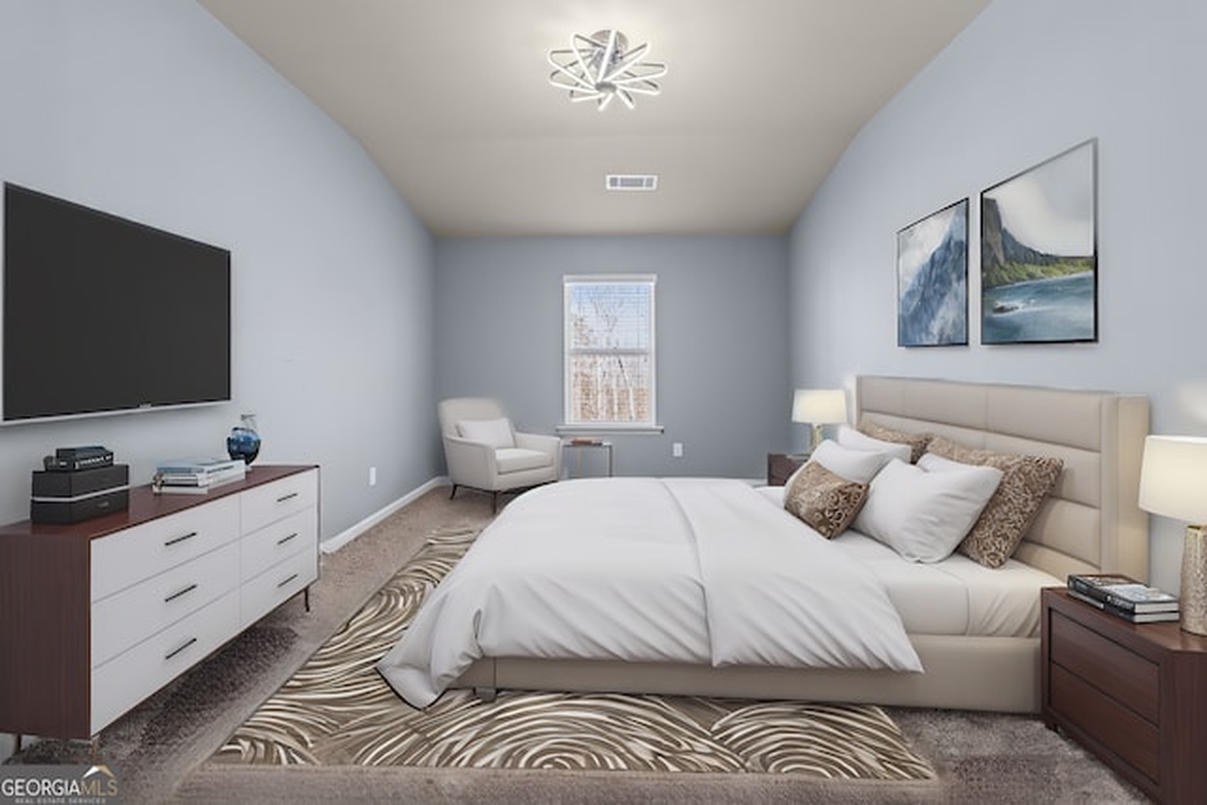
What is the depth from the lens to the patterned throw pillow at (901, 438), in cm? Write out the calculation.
Edges: (859, 426), (931, 441)
Physical span parallel to the image plane ≈ 36.7 cm
Apparent span = sqrt((931 - 859)^2 + (441 - 426)^2) = 74 px
Focal length ≈ 660 px
Depth = focal length * physical span / apparent span = 660 * 36.7 / 74 = 327.3 cm
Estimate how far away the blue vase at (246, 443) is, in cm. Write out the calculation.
Edges: (247, 413), (247, 466)
Physical span parallel to the image plane ≈ 23.6 cm
Apparent span = 466 - 413 = 53 px
Depth = focal length * physical span / apparent span = 660 * 23.6 / 53 = 293.9 cm
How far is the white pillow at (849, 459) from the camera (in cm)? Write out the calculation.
Edges: (811, 453), (880, 470)
Physical span parallel to the image plane ≈ 32.6 cm
Apparent span = sqrt((880 - 811)^2 + (470 - 453)^2) = 71 px
Depth = focal length * physical span / apparent span = 660 * 32.6 / 71 = 303.0 cm
